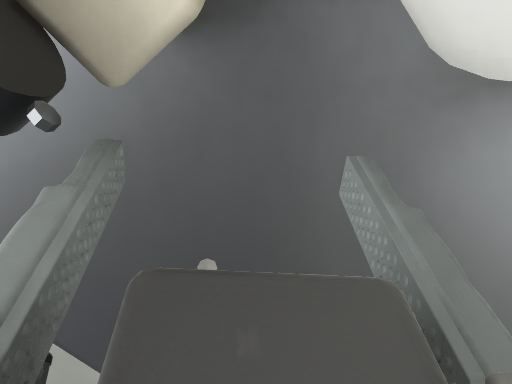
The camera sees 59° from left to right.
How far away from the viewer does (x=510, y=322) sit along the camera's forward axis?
36.8 centimetres

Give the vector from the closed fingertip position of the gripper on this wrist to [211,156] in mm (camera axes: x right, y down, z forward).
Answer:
(-20, -13, 115)

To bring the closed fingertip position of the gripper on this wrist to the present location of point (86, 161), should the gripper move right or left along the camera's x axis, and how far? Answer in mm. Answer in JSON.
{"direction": "left", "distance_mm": 46}

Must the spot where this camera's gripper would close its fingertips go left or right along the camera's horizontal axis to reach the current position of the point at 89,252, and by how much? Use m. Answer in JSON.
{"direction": "left", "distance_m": 0.038}

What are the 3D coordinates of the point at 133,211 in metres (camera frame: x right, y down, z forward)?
(-0.082, 0.013, 0.300)

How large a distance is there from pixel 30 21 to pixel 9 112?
4.1 cm

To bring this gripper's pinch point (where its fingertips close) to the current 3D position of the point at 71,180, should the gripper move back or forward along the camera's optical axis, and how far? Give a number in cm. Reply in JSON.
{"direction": "back", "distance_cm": 3.8}

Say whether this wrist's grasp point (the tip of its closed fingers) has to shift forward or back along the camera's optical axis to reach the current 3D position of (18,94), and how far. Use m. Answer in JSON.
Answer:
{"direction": "back", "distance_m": 0.056}

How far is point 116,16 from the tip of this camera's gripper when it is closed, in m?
0.065

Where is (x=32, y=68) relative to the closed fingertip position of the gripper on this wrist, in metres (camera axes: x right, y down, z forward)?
(-0.054, -0.025, -0.044)

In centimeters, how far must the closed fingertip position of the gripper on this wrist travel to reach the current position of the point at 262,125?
11.2

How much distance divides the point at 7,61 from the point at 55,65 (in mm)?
20

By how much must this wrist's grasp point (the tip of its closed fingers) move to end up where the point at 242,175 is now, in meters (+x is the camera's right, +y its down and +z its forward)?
(-0.001, -0.002, 0.122)

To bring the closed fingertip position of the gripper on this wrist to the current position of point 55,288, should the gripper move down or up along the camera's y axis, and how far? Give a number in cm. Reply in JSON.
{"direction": "down", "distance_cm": 3.0}

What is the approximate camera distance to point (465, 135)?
28.5cm

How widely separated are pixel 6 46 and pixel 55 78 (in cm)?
1.5

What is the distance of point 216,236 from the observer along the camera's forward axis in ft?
1.026

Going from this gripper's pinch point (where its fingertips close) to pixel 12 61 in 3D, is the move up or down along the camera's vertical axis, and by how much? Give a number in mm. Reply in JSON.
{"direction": "up", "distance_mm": 25}

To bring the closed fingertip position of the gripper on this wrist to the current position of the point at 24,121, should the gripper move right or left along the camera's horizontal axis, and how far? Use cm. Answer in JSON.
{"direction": "left", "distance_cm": 5.8}

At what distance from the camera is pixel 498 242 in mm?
327
